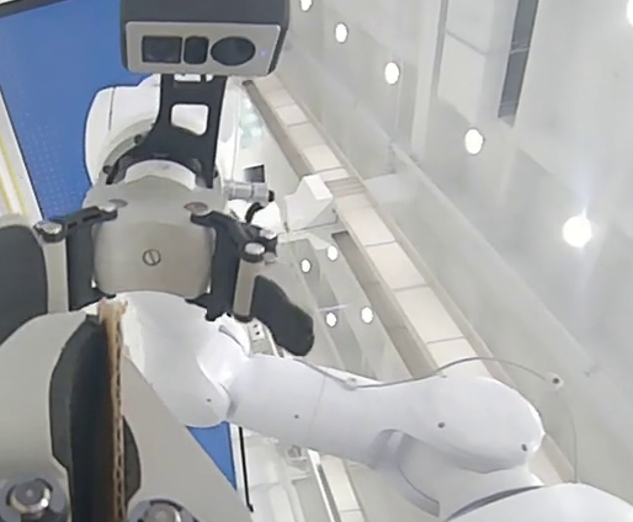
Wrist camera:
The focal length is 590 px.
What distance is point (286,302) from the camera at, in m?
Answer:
Point (286,302) sits about 0.24 m away.
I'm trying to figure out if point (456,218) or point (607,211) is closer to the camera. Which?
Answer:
Point (607,211), it seems.
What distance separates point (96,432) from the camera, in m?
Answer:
0.10 m.
